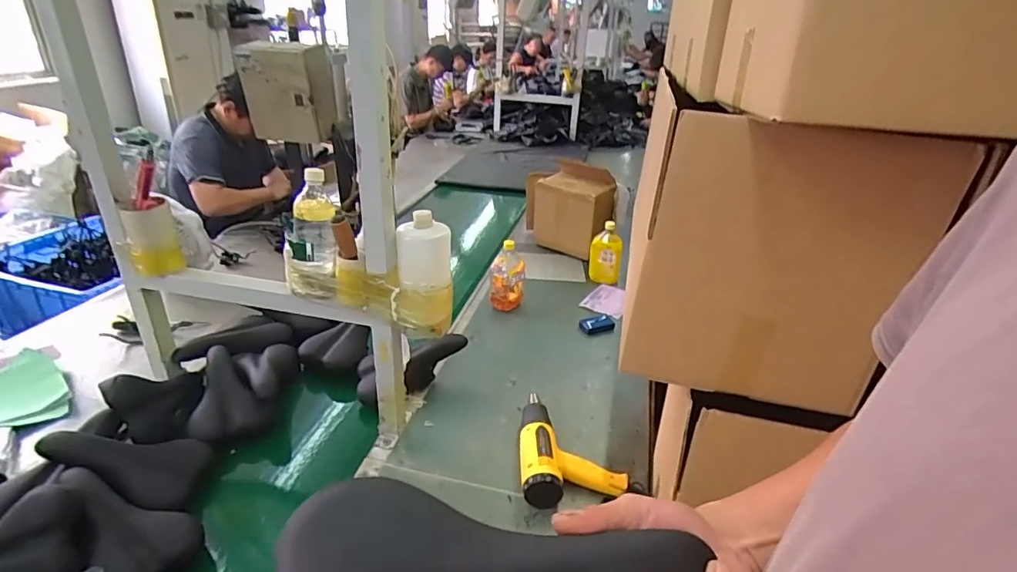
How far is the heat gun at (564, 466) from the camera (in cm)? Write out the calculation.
Edge pixels: (528, 400), (631, 490)
True size ≈ 27.0 cm
Size in pixels = √((631 - 528)² + (490 - 400)²) = 137 px
Focal length ≈ 520 px
Distance = focal length · true size / size in pixels = 520 · 27.0 / 137 = 102.5 cm
